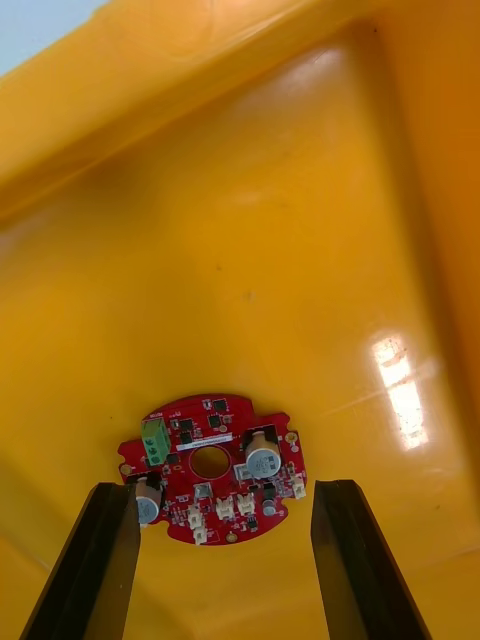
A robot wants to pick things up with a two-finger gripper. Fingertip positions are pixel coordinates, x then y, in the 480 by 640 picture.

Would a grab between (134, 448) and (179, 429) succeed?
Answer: Yes

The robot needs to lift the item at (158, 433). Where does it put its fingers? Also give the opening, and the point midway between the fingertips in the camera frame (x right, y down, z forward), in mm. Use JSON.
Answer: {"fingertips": [[125, 445], [188, 429]], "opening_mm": 31, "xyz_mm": [-34, 60, 184]}

